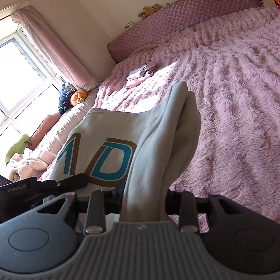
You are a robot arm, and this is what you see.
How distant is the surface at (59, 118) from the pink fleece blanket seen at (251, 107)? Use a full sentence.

Measured point to point, the pink fleece blanket seen at (251, 107) and the surface at (59, 118) are 1.79 m apart.

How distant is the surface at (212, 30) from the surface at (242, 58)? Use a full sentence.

Measured point to point, the surface at (242, 58) and the surface at (212, 30) are 0.78 m apart.

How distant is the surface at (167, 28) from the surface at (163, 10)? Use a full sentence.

Measured point to point, the surface at (163, 10) and the surface at (167, 28) are 0.25 m apart.

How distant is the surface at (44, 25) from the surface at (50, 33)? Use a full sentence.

Measured point to point, the surface at (50, 33) and the surface at (44, 25) are 0.15 m apart.

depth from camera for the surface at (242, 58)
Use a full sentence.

The depth at the surface at (242, 58) is 0.56 m.

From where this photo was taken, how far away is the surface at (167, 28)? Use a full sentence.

The surface at (167, 28) is at a depth of 1.50 m.

